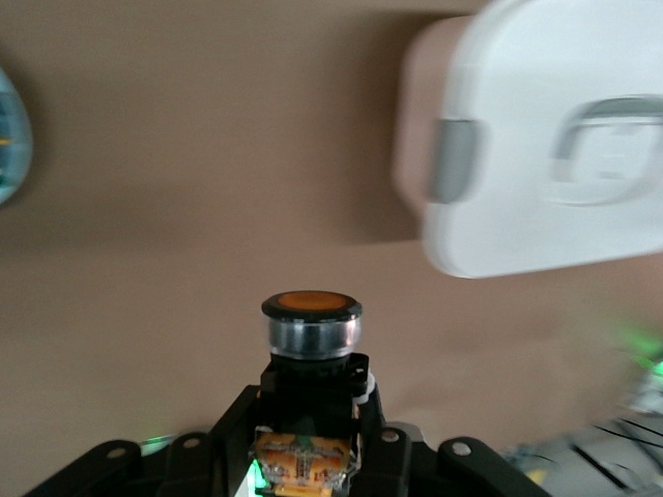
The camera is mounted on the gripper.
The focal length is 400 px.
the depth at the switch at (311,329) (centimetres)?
about 12.7 centimetres
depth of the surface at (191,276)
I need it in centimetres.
about 46.2 centimetres
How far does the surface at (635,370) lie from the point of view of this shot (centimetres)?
about 87.1 centimetres
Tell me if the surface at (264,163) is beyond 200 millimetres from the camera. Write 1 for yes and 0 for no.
1
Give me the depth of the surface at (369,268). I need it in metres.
about 0.527 metres
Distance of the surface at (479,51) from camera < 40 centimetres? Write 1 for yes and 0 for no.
1
